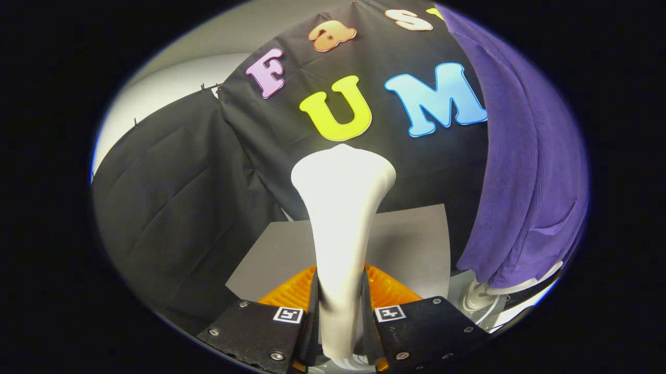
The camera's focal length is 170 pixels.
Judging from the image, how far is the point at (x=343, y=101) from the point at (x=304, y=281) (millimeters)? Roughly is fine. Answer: 751 mm
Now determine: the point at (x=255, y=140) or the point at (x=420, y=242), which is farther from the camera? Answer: The point at (x=255, y=140)
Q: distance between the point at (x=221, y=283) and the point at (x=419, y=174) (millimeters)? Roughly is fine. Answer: 1183 mm
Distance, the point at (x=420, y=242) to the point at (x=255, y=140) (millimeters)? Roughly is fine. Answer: 942 mm
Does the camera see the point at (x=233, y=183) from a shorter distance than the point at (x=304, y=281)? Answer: No
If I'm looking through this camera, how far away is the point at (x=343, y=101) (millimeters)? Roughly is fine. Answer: 636 mm
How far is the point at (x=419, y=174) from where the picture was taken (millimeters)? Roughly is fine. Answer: 653 mm
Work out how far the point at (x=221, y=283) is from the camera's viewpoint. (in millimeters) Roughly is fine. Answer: 642 mm
